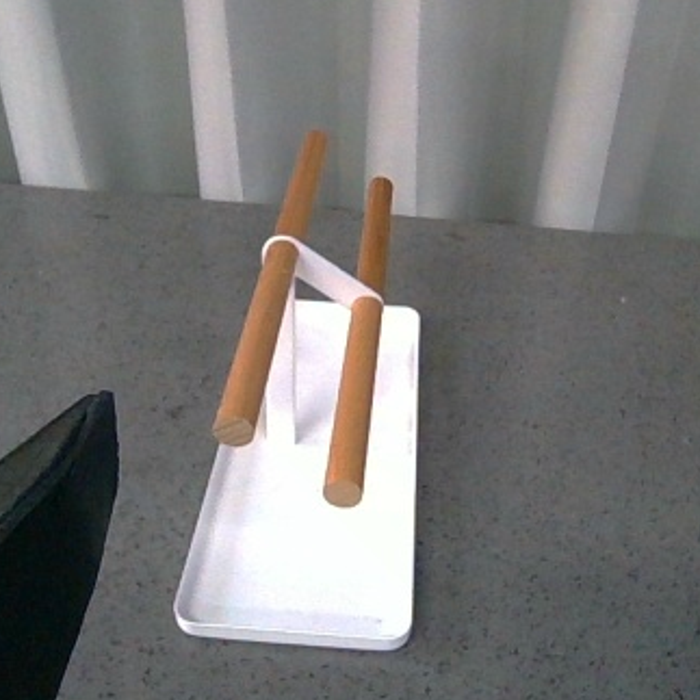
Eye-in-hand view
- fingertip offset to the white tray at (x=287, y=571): left by 2.1 in, down by 10.7 in, forward by 8.0 in
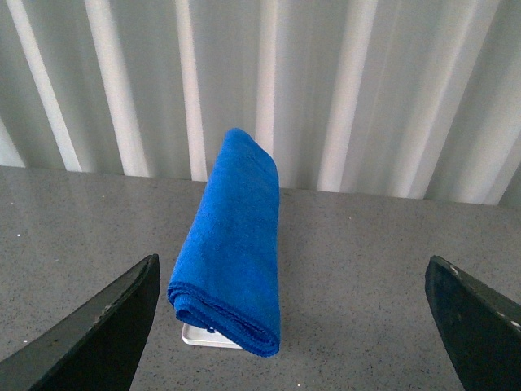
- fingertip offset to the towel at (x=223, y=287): left by 1.6 in, down by 5.3 in, forward by 5.0 in
